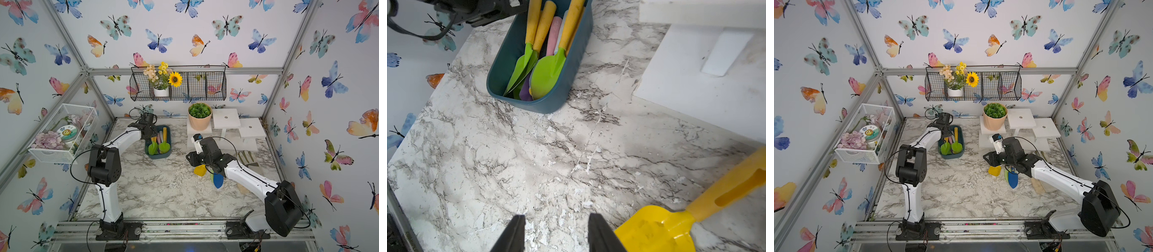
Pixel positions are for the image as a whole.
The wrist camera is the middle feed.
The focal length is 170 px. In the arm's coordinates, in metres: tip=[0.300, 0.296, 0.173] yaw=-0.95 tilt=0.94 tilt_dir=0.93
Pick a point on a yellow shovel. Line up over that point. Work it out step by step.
Yellow shovel: pixel (654, 241)
Going straight down, the gripper lands at: (599, 216)
Error right in the picture ~ 0.063 m
Error up in the picture ~ -0.023 m
Picture right, in the arm's axes = (cos(yaw), sin(yaw)) = (cos(-0.95), sin(-0.95)) = (0.582, -0.813)
Picture up, in the arm's axes = (-sin(yaw), cos(yaw)) = (0.813, 0.582)
Move = error right * picture right + error up * picture up = 0.063 * (0.582, -0.813) + (-0.023) * (0.813, 0.582) = (0.018, -0.065) m
Goal = tip + move = (0.300, 0.296) + (0.018, -0.065) = (0.318, 0.231) m
Length of the move = sqrt(0.018**2 + (-0.065)**2) = 0.067 m
Lined up already (within 0.02 m)? 0.067 >= 0.02, so no
